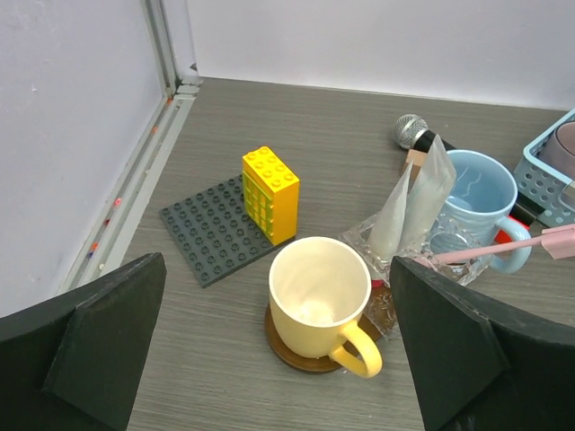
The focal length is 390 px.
how far between the pink toothbrush seen at (x=565, y=241) and point (x=100, y=346)
Measure in inches. Number only. 12.3
I'd like the distance from the camera to the yellow mug seen at (x=315, y=295). Measure in inches. Number only. 15.3
Compare the depth of the pink toothbrush seen at (x=565, y=241) and point (x=2, y=263); which is closer to the camera? pink toothbrush seen at (x=565, y=241)
Let me check the distance from the yellow mug seen at (x=315, y=295) to point (x=27, y=176). Measure in inches. Number only. 13.1
What depth would a depth sensor at the camera report for point (x=100, y=346) (inches)? Number only. 3.8
How far does point (x=422, y=339) lie from the point of view of this shot (inches)? Number only. 4.6
